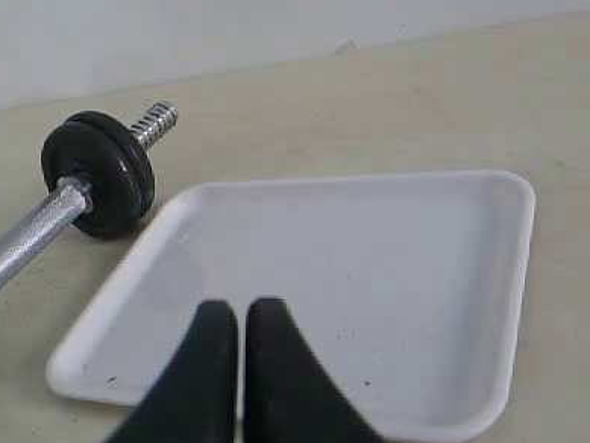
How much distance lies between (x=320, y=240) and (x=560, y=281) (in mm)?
145

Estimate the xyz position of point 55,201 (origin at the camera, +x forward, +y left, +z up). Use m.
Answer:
(0.513, 0.167, 0.014)

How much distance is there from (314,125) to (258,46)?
0.156m

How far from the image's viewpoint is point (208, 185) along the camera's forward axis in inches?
22.02

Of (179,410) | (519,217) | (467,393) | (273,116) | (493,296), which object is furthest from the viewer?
(273,116)

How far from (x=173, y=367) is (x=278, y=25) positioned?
0.636 m

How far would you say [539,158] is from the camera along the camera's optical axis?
0.474 m

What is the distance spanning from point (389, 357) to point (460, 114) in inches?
9.06

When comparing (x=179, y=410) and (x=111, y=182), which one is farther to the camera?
(x=111, y=182)

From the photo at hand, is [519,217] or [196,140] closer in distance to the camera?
[519,217]

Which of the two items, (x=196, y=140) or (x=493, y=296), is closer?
(x=493, y=296)

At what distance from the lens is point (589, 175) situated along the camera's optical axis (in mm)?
447

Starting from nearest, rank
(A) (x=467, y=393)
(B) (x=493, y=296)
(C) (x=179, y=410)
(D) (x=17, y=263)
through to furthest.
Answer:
(C) (x=179, y=410) < (A) (x=467, y=393) < (B) (x=493, y=296) < (D) (x=17, y=263)

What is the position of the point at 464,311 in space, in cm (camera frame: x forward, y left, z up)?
(39.0, -8.5, -4.5)

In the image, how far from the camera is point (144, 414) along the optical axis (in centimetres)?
8.3

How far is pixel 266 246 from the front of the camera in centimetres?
48.6

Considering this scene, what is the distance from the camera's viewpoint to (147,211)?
0.540 meters

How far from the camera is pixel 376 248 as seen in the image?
0.452m

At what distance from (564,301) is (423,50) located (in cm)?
33.1

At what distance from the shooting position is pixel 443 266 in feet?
1.382

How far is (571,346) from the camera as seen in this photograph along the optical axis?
35.4cm

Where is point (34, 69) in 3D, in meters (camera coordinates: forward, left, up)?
(0.814, 0.293, 0.170)

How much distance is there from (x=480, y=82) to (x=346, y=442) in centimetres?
52.9
